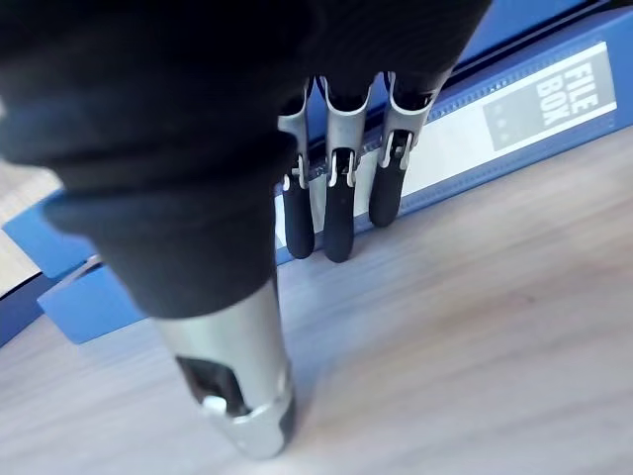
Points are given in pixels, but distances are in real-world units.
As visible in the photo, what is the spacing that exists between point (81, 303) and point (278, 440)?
0.603 feet

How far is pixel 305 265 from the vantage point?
173 millimetres

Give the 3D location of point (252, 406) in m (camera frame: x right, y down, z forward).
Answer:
(-0.015, 0.042, 0.081)

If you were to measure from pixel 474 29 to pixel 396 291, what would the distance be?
8.6 cm

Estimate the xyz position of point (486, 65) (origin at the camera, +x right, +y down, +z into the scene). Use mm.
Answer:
(85, -87, 141)

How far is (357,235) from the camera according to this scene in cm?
16.9

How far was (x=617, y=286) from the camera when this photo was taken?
81mm

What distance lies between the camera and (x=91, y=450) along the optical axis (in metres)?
0.123

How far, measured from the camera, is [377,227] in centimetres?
16.1

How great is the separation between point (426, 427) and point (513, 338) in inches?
1.44

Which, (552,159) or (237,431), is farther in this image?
(552,159)

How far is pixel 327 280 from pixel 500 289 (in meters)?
0.074

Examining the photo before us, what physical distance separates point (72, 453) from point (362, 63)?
0.182m

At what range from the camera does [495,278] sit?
107 millimetres

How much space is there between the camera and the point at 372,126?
14.3 cm

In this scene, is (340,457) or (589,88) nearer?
(340,457)

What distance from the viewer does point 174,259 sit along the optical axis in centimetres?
5.7

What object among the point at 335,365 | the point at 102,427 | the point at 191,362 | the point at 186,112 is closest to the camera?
the point at 186,112

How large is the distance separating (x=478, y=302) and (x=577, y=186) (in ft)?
0.246

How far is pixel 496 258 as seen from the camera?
114 millimetres

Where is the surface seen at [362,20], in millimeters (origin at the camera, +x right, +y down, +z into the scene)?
(10, -43, 56)

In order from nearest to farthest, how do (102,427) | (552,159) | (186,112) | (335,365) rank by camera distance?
(186,112), (335,365), (102,427), (552,159)

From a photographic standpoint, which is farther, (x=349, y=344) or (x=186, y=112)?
(x=349, y=344)
